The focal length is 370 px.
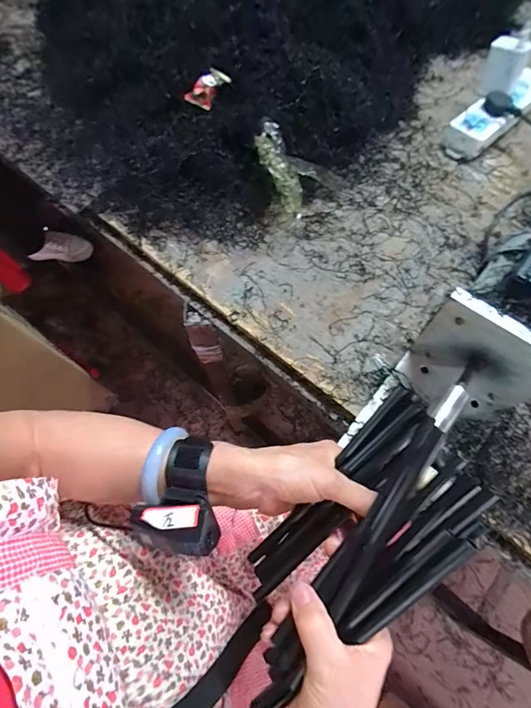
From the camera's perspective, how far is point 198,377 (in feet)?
4.046

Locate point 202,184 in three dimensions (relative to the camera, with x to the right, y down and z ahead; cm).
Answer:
(-8.4, -22.6, 49.4)

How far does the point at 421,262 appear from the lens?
0.484 meters

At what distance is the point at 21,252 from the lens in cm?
126.6

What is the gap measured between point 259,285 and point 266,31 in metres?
0.351

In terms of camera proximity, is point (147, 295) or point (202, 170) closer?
point (202, 170)

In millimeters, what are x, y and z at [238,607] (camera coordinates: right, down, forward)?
(-28, 268, 391)

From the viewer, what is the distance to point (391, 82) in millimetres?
560

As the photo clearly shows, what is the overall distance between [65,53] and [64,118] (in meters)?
0.162

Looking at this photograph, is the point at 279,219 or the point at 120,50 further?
the point at 120,50

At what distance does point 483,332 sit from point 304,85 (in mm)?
407

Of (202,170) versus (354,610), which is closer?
(354,610)

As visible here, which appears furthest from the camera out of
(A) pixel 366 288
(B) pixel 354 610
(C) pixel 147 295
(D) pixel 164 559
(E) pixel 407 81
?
(C) pixel 147 295

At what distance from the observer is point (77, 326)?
1.369 meters

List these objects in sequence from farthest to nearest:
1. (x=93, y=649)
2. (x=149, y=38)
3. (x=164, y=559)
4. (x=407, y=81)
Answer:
(x=407, y=81), (x=149, y=38), (x=164, y=559), (x=93, y=649)

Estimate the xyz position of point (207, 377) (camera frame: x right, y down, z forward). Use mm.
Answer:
(-192, 77, 1234)

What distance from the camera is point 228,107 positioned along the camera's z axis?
20.04 inches

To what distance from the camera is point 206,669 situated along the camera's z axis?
318 mm

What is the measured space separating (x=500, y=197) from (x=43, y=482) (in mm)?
632

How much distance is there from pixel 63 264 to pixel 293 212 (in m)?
1.138

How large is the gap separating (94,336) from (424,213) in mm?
1209

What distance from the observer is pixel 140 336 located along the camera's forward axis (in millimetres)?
1322

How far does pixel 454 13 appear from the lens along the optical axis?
0.619 m
